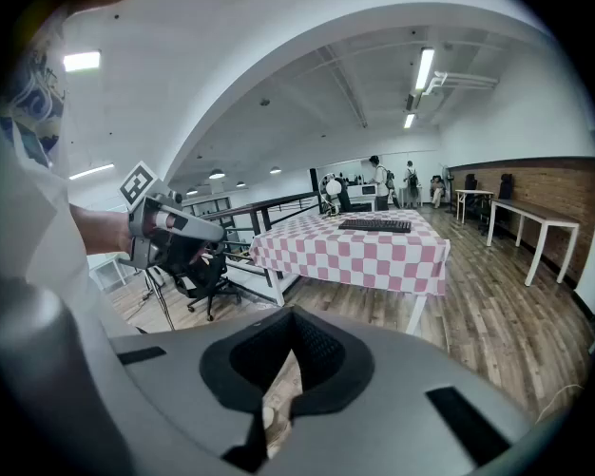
Input: Estimate how far from the lens the keyboard at column 375, row 224 is. Round it.
Output: 3ft
Input: How far away does the point at column 292, row 129 sit from the point where this was shot? Round it.
Output: 15ft
Input: Camera distance of the point at column 261, row 222? Round it.
Output: 5ft
Input: From this vantage point, how far off is the point at column 211, row 269? Round it.
Output: 5ft
Input: Between the point at column 284, row 227 and the point at column 381, row 119, which is at greater depth?
Output: The point at column 381, row 119
